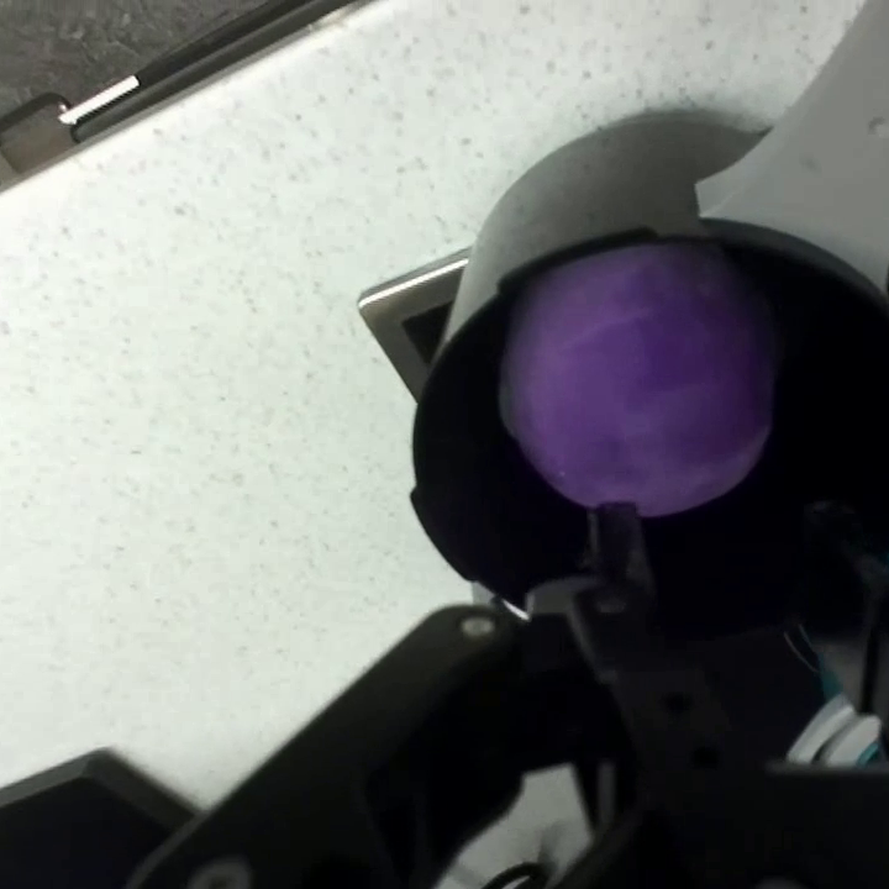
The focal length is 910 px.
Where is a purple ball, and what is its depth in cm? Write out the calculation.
Location: (642, 347)
Edges: (501, 379), (773, 379)
Apparent size = 773 - 501 = 272 px
Actual size ≈ 6.5 cm
Distance from the camera = focal length * actual size / apparent size = 910 * 6.5 / 272 = 21.7 cm
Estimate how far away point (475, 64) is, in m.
0.231
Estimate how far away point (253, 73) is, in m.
0.236
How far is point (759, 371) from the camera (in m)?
0.215
